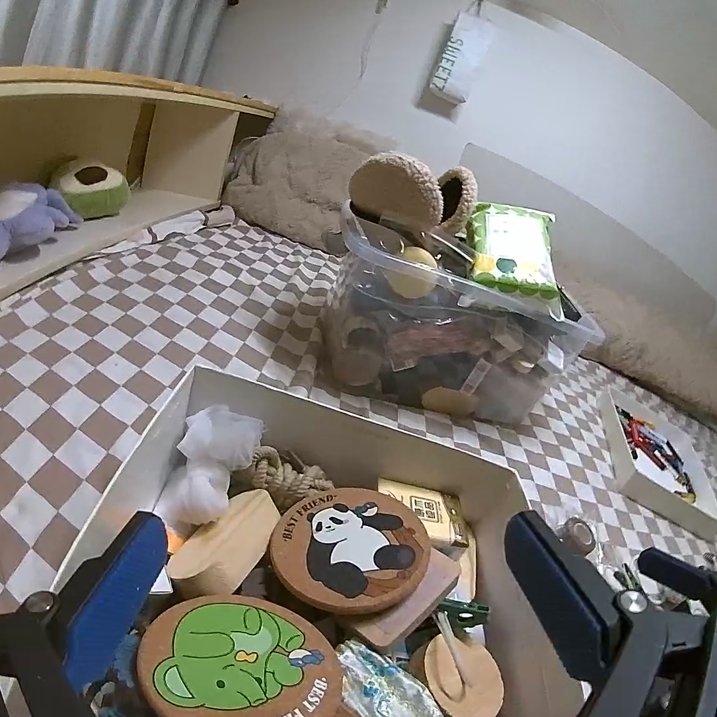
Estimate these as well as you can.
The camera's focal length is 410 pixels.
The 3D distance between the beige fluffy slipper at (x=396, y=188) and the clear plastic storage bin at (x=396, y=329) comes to 6.6 inches.
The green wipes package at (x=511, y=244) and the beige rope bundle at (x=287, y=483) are 15.2 inches apart.
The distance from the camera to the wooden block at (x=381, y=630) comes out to 7.7 inches.
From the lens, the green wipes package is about 17.1 inches away.
